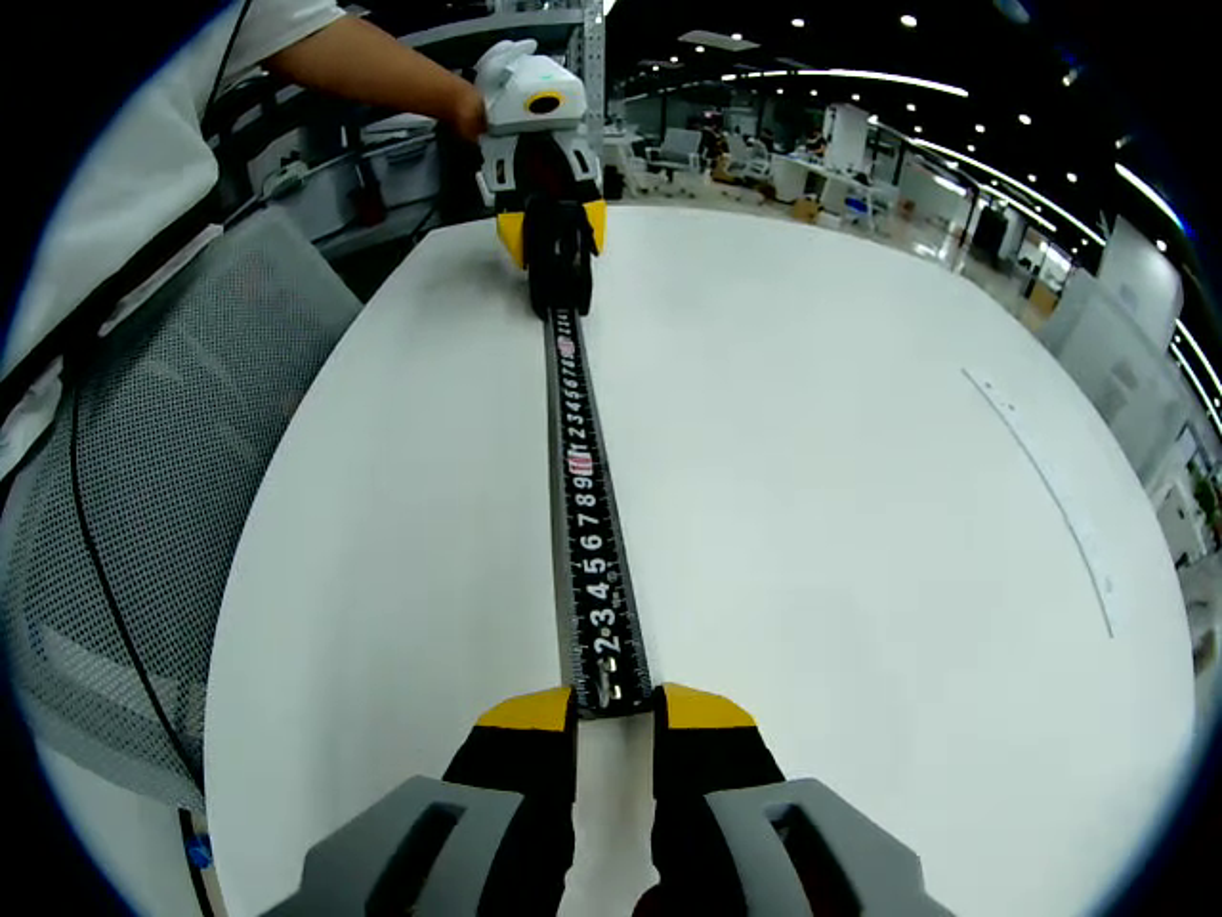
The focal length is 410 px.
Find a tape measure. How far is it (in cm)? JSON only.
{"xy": [596, 602], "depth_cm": 14.2}
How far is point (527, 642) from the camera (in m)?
0.14
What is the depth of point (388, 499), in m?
0.18
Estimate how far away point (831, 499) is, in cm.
17.9
